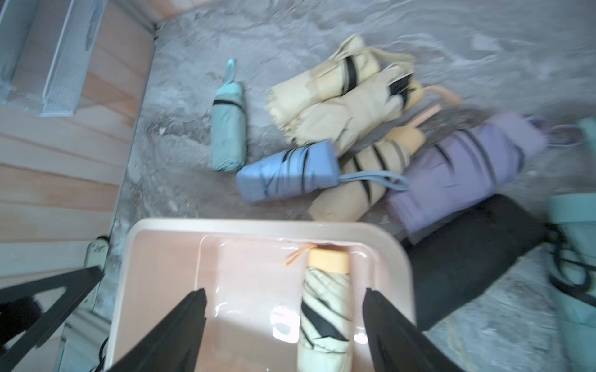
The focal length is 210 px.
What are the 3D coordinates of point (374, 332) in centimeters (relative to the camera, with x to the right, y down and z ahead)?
(3.6, 5.7, 8.5)

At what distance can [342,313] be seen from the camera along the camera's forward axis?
0.244 meters

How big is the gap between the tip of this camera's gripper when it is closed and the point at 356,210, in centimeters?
17.6

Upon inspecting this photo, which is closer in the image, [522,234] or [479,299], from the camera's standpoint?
[522,234]

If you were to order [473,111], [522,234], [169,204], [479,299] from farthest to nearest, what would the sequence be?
[169,204] → [473,111] → [479,299] → [522,234]

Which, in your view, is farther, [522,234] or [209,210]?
[209,210]

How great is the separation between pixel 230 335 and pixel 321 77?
387 mm

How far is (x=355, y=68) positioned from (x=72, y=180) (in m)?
0.648

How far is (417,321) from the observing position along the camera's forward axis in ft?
0.712

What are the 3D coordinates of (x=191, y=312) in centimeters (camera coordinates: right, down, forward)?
(-3.7, 4.7, 8.1)

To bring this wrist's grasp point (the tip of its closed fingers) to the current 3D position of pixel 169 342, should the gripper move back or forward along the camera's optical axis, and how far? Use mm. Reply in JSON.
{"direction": "back", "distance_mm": 28}

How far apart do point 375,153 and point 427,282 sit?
14.2 centimetres

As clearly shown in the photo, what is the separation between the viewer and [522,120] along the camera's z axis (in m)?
0.224

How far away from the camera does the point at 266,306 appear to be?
31.5 centimetres

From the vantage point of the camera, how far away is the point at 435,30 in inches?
11.68

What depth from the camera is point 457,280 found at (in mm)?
211

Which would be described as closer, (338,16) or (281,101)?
(281,101)

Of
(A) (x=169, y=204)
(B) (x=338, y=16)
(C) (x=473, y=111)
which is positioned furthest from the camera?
(A) (x=169, y=204)

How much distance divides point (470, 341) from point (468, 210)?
13.1 centimetres

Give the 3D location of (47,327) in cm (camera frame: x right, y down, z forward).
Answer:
(-17.8, 10.1, 15.5)

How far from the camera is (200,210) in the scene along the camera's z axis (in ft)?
1.328

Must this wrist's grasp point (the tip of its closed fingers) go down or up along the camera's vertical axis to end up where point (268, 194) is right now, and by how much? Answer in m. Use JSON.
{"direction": "up", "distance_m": 0.036}

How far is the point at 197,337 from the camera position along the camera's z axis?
86 mm

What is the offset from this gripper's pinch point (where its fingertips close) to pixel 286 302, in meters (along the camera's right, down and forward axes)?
(0.000, 0.111, 0.209)

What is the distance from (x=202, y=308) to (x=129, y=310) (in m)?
0.212

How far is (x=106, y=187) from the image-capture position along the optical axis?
0.544 meters

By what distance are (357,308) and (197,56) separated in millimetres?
576
